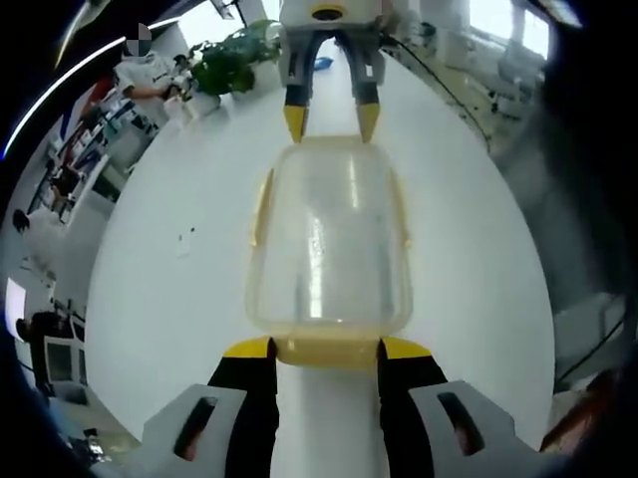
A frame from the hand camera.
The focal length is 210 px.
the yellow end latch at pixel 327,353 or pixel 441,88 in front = the yellow end latch at pixel 327,353
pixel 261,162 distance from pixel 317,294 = 304 millimeters
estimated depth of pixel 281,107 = 488 millimeters
